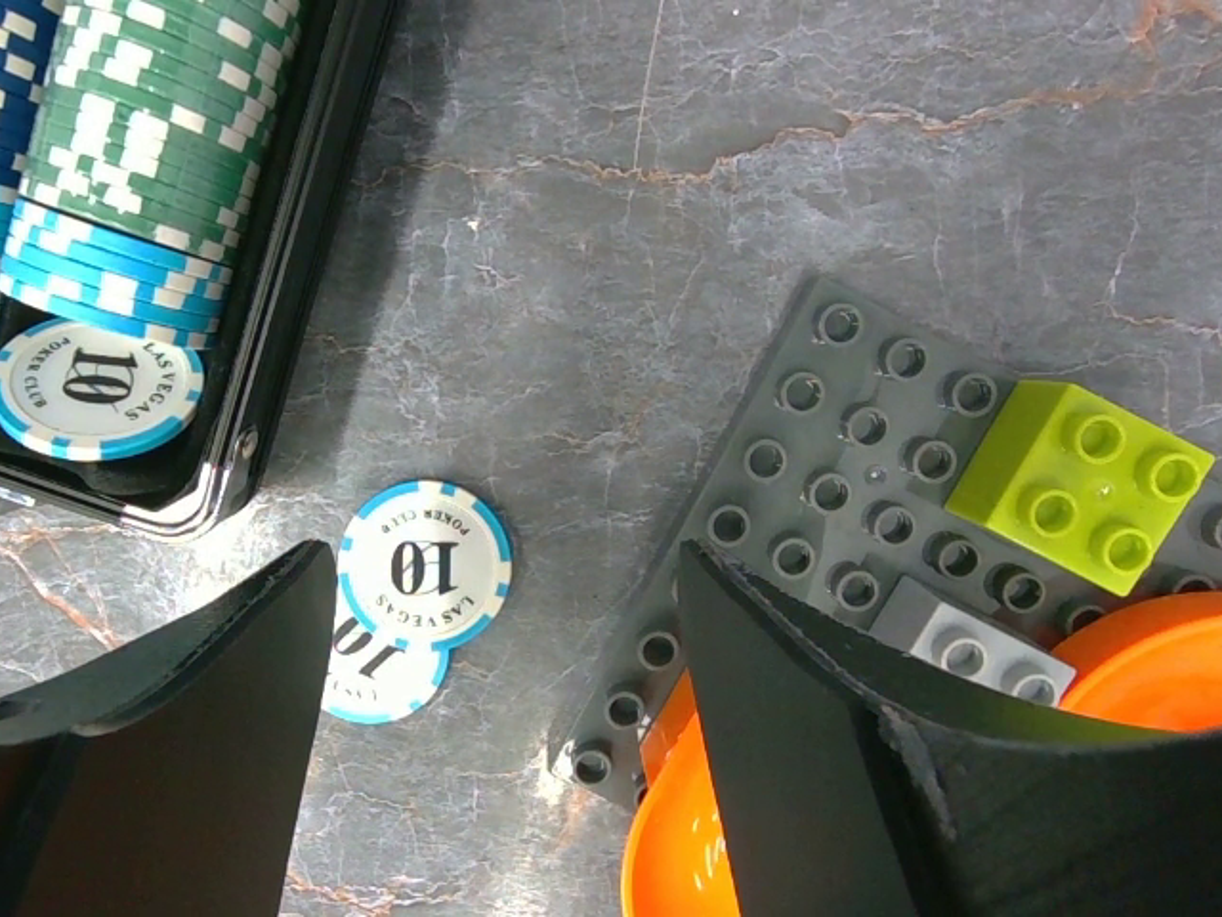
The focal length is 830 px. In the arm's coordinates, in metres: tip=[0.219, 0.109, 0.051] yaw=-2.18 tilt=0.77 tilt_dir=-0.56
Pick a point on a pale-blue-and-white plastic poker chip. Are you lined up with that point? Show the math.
Pale-blue-and-white plastic poker chip: at (424, 553)
Going straight down, the gripper lands at: (517, 512)
Error right in the image ≈ -0.022 m
Error up in the image ≈ -0.009 m
Image right, in the arm's axes = (cos(yaw), sin(yaw)) = (cos(-2.18), sin(-2.18)) = (-0.572, -0.820)
Image up, in the arm's axes = (-sin(yaw), cos(yaw)) = (0.820, -0.572)
Move = error right * image right + error up * image up = -0.022 * (-0.572, -0.820) + (-0.009) * (0.820, -0.572) = (0.005, 0.023) m
Target = tip + move = (0.219, 0.109) + (0.005, 0.023) = (0.224, 0.132) m
Length of the move = sqrt(0.005^2 + 0.023^2) = 0.024 m
Lined up (within 0.02 m)? 0.024 >= 0.02, so no
